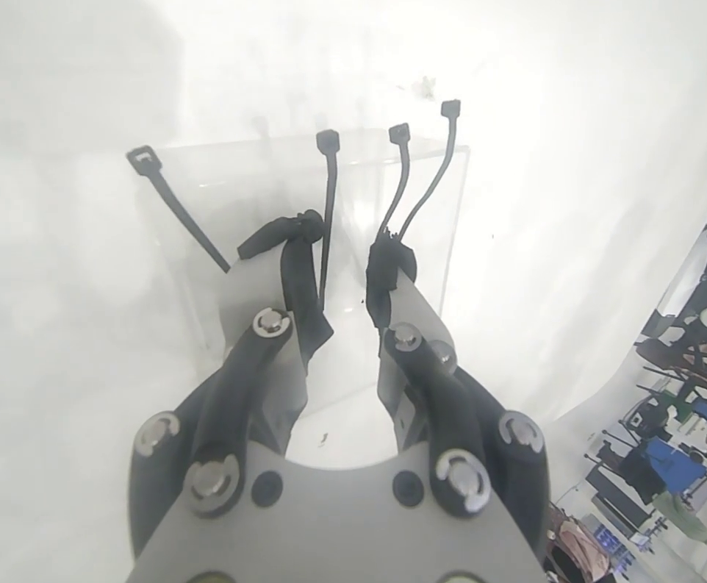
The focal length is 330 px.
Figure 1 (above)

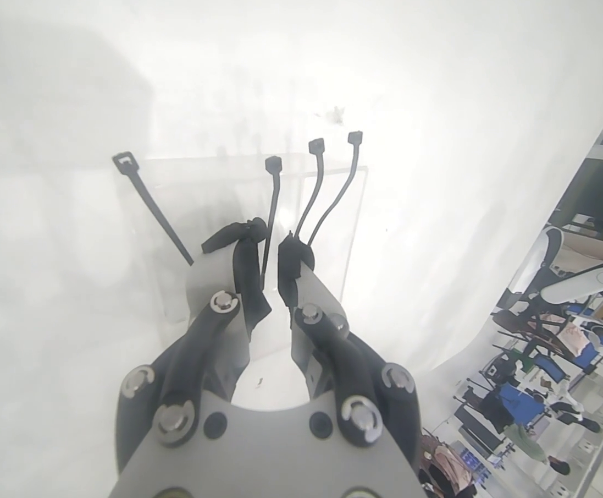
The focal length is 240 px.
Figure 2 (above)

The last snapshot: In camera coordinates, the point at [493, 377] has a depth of 4.5 metres.
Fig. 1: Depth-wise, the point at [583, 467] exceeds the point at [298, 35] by 4.5 metres.
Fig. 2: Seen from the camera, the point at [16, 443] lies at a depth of 0.1 metres.
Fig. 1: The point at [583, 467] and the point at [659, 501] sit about 0.7 metres from each other.
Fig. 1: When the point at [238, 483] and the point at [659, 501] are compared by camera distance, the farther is the point at [659, 501].
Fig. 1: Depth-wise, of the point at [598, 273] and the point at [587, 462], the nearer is the point at [598, 273].
